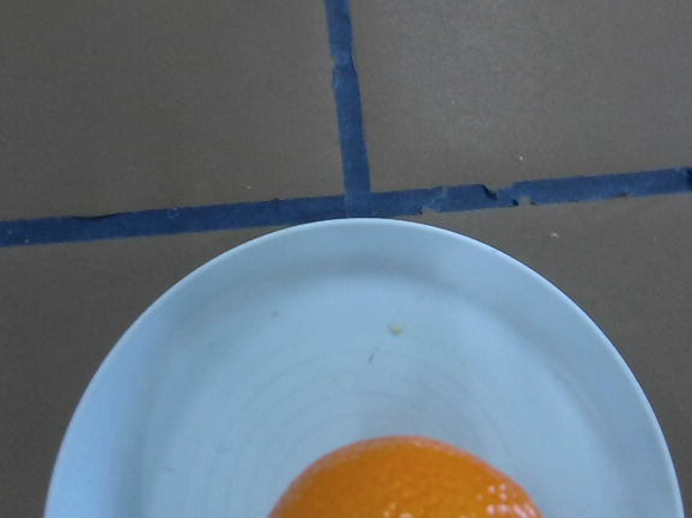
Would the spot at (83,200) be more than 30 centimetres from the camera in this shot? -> nope
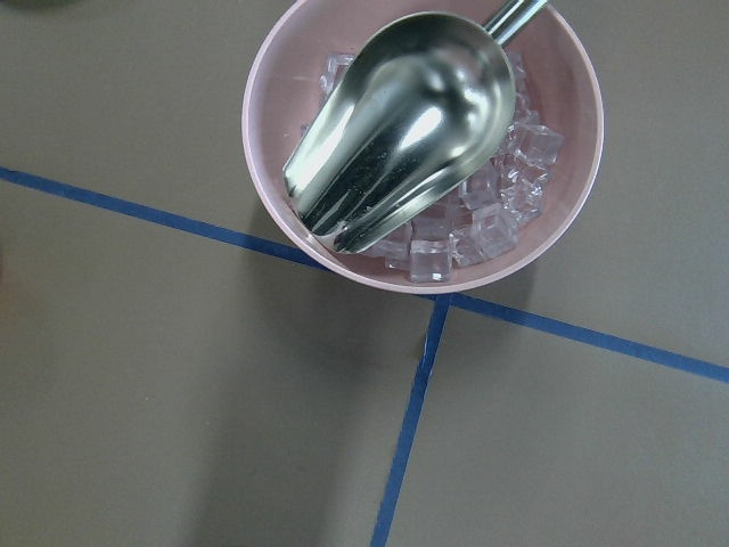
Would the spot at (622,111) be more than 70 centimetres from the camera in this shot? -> nope
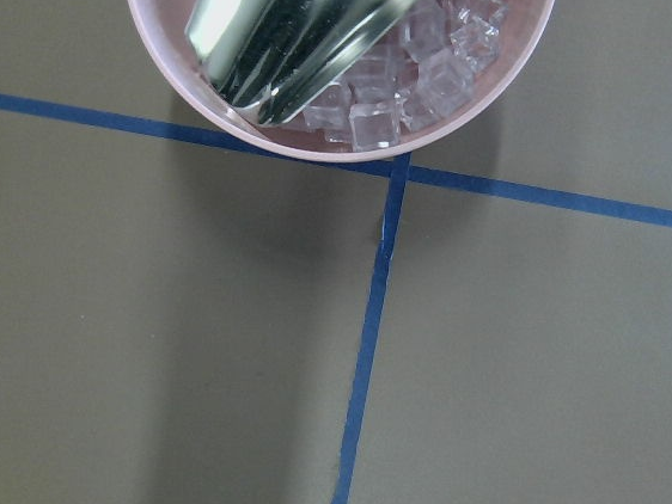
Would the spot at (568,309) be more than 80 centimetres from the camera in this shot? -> nope
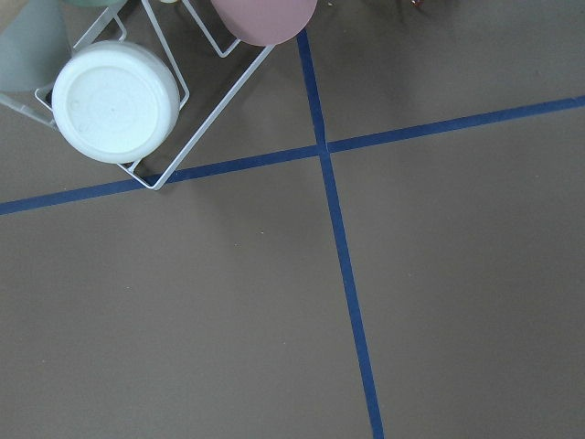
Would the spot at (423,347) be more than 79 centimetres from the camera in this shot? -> nope
